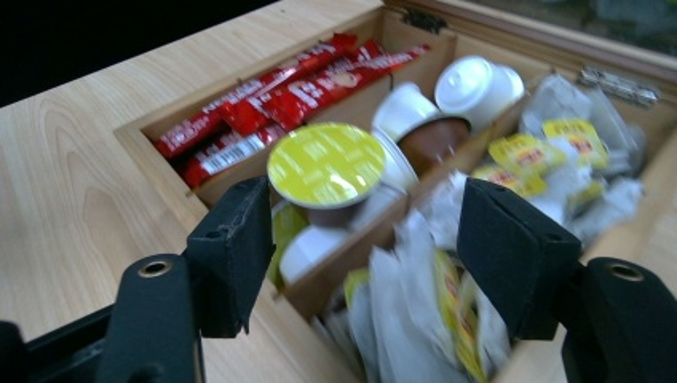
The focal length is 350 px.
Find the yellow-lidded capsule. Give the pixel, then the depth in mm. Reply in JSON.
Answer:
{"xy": [324, 168], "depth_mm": 151}

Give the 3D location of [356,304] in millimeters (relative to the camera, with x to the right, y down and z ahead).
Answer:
(7, 40, 122)

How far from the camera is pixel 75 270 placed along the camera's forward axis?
0.223 meters

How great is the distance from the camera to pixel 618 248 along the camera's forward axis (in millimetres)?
128

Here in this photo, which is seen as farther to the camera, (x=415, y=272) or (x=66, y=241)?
(x=66, y=241)

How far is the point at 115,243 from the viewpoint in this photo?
9.24 inches

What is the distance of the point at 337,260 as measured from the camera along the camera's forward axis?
136mm

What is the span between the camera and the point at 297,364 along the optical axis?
11.0cm

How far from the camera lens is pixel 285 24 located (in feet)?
1.434

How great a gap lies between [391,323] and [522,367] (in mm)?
40

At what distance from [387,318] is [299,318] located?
2.9cm

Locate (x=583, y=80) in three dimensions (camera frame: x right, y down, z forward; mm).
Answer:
(141, -64, 198)

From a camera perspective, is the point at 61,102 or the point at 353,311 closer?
the point at 353,311

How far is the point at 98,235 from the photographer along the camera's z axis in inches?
9.45

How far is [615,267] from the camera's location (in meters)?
0.061

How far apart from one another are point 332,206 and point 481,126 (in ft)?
0.401

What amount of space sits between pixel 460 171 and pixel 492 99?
0.057 m

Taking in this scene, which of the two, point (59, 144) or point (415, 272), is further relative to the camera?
point (59, 144)
